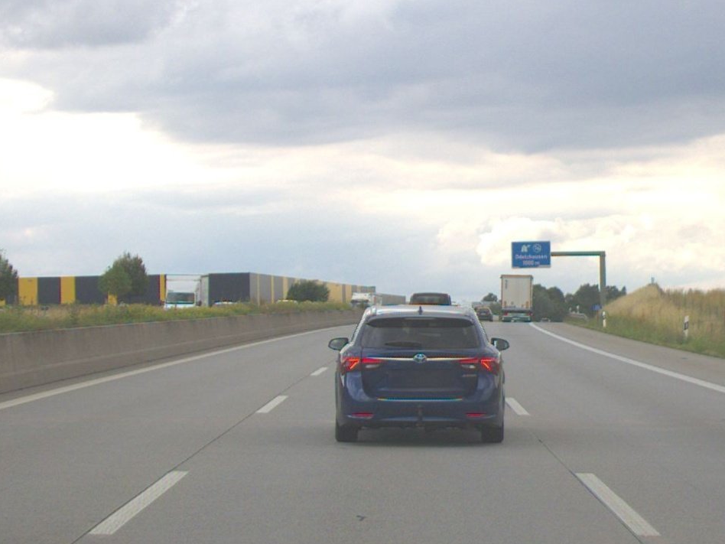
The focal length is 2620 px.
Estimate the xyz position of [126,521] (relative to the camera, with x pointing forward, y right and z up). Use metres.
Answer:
(17.40, -1.57, -1.64)

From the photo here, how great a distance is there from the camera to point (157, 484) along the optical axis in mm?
20966

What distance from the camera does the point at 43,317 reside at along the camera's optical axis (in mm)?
45647

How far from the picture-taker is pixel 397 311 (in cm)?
2574

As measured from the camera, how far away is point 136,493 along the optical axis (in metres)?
20.1

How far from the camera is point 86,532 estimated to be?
16.8 m

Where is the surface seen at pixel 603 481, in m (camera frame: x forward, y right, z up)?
(21.67, 1.99, -1.73)

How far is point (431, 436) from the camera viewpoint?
92.4ft

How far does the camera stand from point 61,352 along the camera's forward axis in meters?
45.3

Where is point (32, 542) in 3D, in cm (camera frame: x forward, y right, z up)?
(1618, -203, -166)

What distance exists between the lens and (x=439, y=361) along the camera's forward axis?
25.1 metres

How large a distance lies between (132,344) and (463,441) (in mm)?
28786

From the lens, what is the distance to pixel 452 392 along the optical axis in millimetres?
24872
